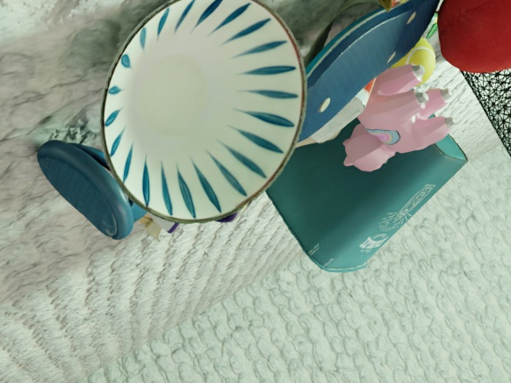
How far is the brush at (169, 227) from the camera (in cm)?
94.7
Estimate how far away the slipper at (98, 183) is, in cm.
71.8
